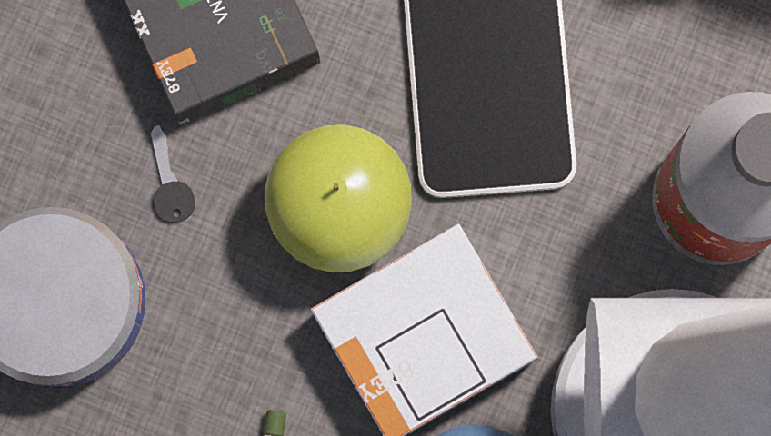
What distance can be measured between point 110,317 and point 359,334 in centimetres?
11.8

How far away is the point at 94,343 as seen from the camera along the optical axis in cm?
104.0

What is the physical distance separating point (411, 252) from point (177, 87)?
13.8 cm

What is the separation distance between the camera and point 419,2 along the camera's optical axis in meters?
1.088

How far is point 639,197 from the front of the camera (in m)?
1.083

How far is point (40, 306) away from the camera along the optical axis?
104.2 cm

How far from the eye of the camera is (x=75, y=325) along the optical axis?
1.041 metres

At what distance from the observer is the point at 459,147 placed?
107.9cm

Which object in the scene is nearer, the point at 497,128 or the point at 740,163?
the point at 740,163

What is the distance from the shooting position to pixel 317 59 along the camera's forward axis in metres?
1.081

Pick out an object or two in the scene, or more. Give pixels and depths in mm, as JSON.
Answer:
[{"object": "can", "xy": [65, 298], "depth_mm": 1043}, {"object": "key", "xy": [170, 186], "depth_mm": 1082}]

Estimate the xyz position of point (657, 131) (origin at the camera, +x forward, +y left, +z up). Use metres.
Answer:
(1.088, -0.134, 0.043)

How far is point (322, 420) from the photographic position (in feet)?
3.508

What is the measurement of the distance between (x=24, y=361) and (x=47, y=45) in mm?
163

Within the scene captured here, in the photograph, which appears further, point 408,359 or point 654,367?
point 408,359

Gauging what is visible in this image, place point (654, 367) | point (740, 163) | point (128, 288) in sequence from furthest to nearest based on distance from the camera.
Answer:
point (128, 288)
point (740, 163)
point (654, 367)

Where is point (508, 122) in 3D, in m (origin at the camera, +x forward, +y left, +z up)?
(1.080, -0.060, 0.047)

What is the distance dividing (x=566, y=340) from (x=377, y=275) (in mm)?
100
